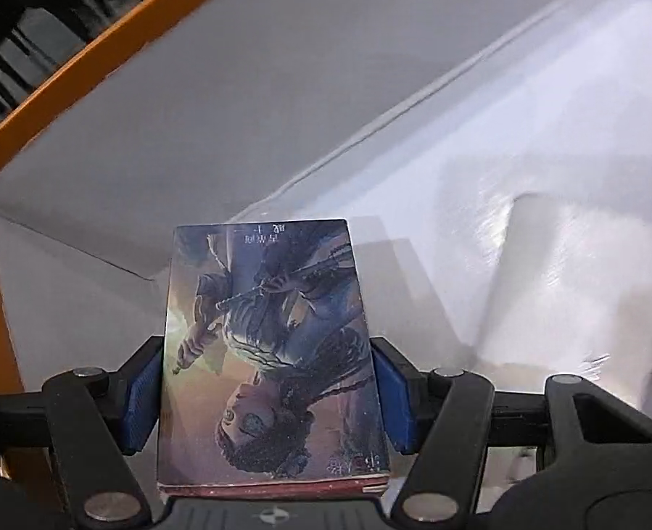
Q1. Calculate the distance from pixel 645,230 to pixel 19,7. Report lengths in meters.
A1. 1.911 m

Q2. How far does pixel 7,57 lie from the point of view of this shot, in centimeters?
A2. 245.3 cm

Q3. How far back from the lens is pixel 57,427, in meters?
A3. 0.078 m

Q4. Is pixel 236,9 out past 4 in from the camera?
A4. Yep

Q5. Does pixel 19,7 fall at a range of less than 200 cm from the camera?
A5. Yep

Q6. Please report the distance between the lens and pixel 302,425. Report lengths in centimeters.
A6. 12.0 cm

